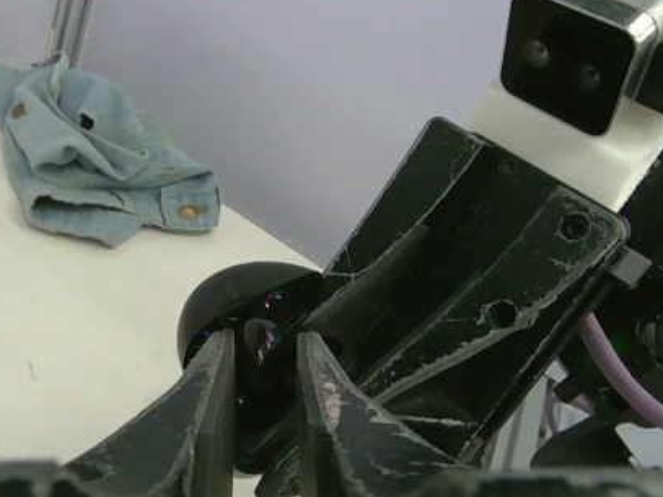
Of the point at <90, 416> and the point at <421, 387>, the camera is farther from the point at <90, 416>.
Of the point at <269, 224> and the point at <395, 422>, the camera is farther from the point at <269, 224>.
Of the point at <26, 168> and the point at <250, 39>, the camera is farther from the point at <250, 39>.
